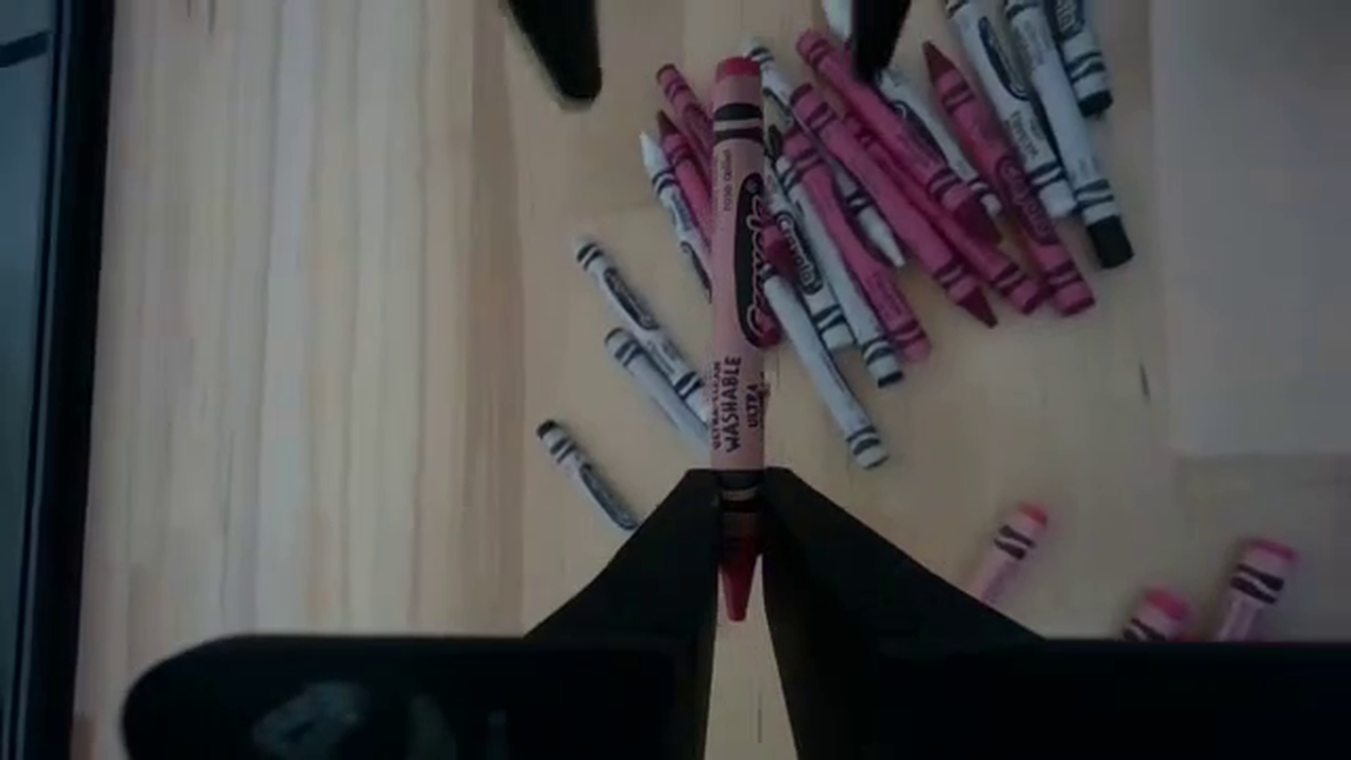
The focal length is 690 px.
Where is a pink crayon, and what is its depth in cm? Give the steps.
Pixel: (978, 125)
Opposite edges: (935, 47), (1078, 313)
Size in the image = √((1078 − 935)² + (313 − 47)²) = 302 px
Actual size ≈ 8.8 cm
Distance = focal length × actual size ÷ size in the image = 690 × 8.8 ÷ 302 = 20.1 cm
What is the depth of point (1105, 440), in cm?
18.4
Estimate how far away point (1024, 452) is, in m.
0.191
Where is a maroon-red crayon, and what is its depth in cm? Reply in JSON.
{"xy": [697, 125], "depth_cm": 22.7}
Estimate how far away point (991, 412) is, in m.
0.195
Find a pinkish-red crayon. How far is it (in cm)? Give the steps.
Pixel: (809, 172)
Opposite edges: (783, 139), (920, 360)
Size in the image = √((920 − 783)² + (360 − 139)²) = 260 px
Actual size ≈ 7.9 cm
Distance = focal length × actual size ÷ size in the image = 690 × 7.9 ÷ 260 = 21.0 cm
